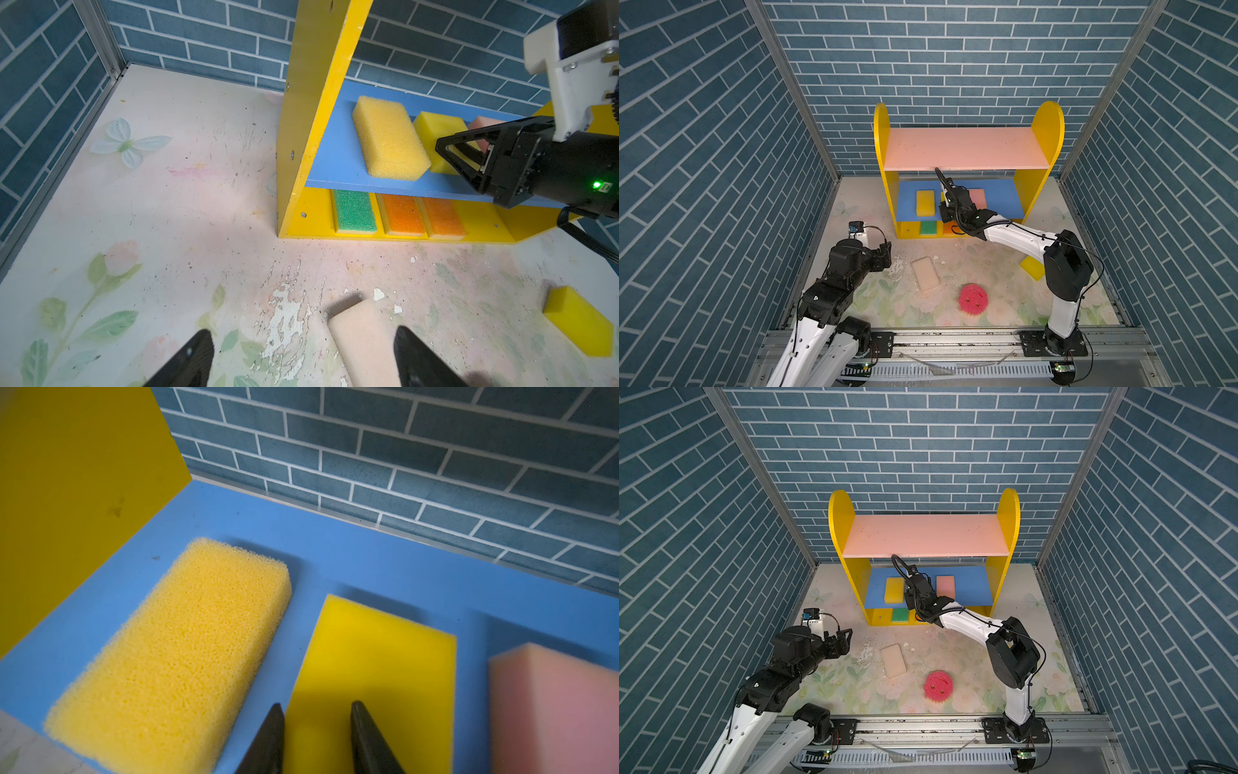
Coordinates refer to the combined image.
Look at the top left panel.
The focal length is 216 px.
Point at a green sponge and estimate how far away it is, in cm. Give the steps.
Location: (355, 211)
Edge pixels: (334, 214), (372, 209)
Size in pixels = √((372 − 334)² + (214 − 209)²) = 38 px
Physical size ≈ 7.0 cm
Distance from the camera = focal length × physical size / size in pixels = 216 × 7.0 / 38 = 39.8 cm
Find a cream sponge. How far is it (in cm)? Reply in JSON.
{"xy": [362, 334], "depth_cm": 31.3}
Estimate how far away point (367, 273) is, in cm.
36.1
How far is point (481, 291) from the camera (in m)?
0.394
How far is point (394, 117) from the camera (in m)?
0.282
